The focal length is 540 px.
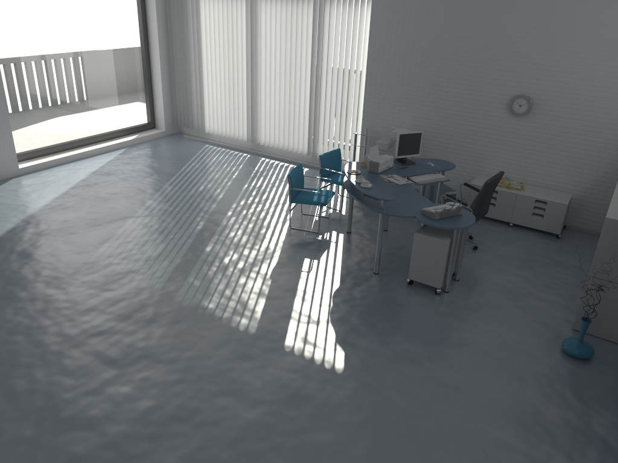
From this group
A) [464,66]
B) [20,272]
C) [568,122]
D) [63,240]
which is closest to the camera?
[20,272]

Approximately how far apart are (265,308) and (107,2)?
6771mm

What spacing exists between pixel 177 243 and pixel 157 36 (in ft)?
17.0

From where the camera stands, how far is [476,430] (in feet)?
12.5

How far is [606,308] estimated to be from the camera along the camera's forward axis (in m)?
4.78

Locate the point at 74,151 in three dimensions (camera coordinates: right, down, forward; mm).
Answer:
(-3954, -1348, 9025)

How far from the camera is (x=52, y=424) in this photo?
3710 mm

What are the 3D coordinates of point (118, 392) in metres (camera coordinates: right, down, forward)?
(-1.43, 1.21, 4.02)

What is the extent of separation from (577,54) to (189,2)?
6.39 metres

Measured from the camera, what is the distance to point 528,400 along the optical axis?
13.5ft

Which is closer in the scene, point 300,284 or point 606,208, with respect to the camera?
point 300,284

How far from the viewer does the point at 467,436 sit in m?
3.76

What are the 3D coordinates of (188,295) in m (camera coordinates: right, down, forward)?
(-1.19, 0.63, 5.28)

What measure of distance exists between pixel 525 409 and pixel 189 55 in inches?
324

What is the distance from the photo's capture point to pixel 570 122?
22.1 feet

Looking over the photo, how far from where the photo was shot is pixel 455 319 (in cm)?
508

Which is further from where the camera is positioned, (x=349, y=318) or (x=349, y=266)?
(x=349, y=266)

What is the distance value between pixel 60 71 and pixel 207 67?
2.43 meters

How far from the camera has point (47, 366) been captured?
4254 millimetres

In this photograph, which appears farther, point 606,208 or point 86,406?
point 606,208

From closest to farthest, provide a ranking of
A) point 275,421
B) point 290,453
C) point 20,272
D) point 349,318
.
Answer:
point 290,453
point 275,421
point 349,318
point 20,272

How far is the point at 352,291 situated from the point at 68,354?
2.67m

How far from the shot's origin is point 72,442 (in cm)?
358
